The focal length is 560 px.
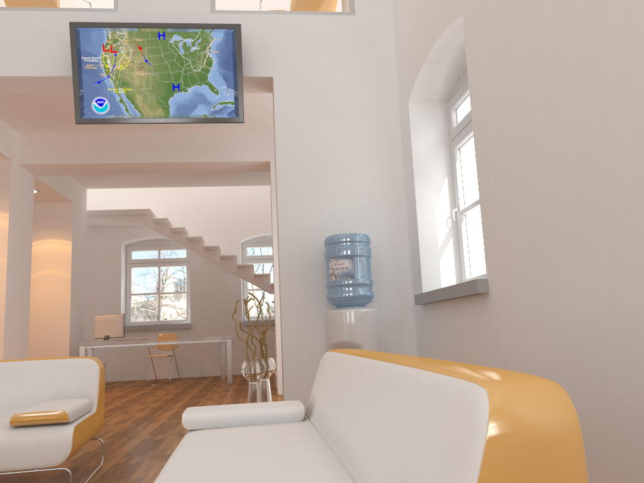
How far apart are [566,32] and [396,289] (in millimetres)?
2792

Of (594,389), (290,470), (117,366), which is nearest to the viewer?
(290,470)

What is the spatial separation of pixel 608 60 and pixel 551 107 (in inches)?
16.2

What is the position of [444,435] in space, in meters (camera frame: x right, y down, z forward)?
(0.21, 0.34, 0.97)

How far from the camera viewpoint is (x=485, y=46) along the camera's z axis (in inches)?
121

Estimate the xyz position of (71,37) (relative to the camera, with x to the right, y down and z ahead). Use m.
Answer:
(-2.05, -1.67, 4.56)

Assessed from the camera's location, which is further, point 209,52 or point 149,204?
point 149,204

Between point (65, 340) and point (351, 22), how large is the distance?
6558 millimetres

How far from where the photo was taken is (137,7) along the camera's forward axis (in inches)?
194

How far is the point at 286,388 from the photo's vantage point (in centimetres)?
452

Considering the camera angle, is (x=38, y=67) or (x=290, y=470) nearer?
(x=290, y=470)

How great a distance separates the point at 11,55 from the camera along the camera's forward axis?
473 cm

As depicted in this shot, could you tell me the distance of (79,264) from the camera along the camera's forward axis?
9.23m

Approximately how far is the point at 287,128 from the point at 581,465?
169 inches

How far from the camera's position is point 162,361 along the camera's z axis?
10.6 m

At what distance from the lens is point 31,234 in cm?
735

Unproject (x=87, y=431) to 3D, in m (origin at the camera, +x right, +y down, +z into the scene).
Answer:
(-1.26, 1.02, 3.00)

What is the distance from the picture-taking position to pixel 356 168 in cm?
488

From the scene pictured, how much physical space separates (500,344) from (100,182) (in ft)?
26.4

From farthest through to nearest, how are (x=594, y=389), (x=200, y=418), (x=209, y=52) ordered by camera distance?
(x=209, y=52) > (x=200, y=418) > (x=594, y=389)

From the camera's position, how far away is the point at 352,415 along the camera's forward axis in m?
1.70

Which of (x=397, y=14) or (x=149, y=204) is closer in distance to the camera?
(x=397, y=14)

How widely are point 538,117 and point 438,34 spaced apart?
1.61 meters
